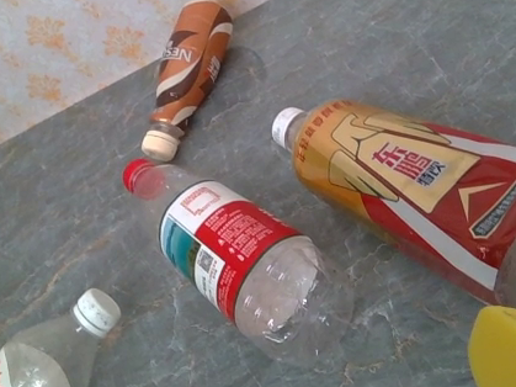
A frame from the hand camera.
Query: Reading the photo left to right like a line of English text, do you come to the cream cap at (159, 146) after or before the photo's centre?
Result: before
Query: Viewing the camera frame correctly, on which side of the gripper is the cream cap at (159, 146), right or left?
Result: left
